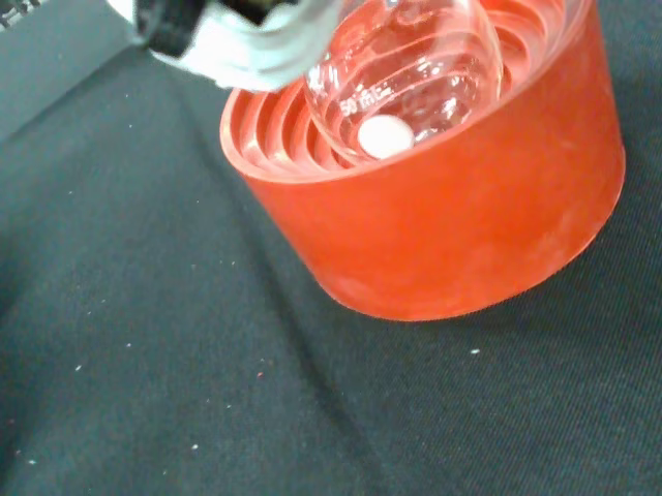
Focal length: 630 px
I want to know how far the small white pellet at <386, 135> is from the camera. In centimeters, please. Round it. 16 centimetres
I want to know how far the point at <511, 383> is from the camera. In centimeters, please. Round it. 13 centimetres
I want to know how far the point at <53, 99> is from the camera. In centimeters, please. Round it. 40 centimetres
I want to know how far the point at <288, 284> is from the camera. In centimeters, please. Round it. 19 centimetres
I want to know how far the point at <293, 412> is from the camera. In centimeters, please. Round it. 15 centimetres
I want to know how far the point at <354, 415> is from the camera. In centimeters, please. Round it. 15 centimetres
